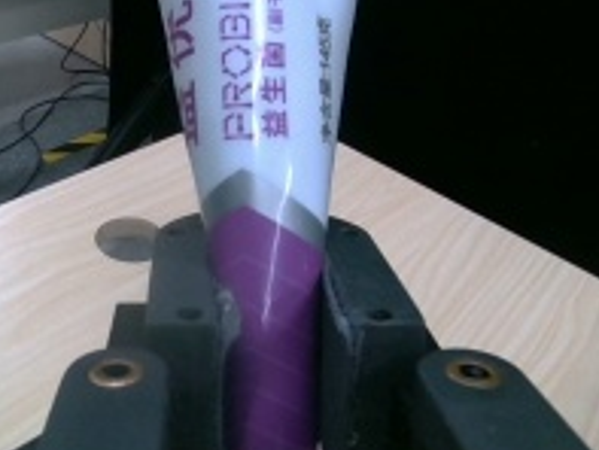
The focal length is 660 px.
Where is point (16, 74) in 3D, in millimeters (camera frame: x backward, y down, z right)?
(-1990, -481, -898)

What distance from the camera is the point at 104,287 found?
0.41 meters

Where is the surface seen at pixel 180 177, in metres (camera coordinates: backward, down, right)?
(-0.523, -0.038, -0.096)

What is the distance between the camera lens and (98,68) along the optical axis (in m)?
2.18

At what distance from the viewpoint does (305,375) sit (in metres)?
0.09

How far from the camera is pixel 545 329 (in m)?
0.48

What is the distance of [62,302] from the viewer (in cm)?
38.7

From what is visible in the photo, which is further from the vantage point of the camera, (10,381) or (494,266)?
(494,266)

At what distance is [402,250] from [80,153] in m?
1.48

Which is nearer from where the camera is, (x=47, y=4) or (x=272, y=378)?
(x=272, y=378)

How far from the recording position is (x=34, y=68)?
2.05 metres

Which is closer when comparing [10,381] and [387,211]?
[10,381]

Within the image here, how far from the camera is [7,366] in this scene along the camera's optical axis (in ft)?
1.11

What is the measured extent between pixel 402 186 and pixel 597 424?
246 mm

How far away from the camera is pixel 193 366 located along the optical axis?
0.07 m

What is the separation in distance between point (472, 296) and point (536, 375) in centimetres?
7.2

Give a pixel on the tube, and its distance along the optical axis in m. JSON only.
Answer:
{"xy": [278, 241], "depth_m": 0.090}
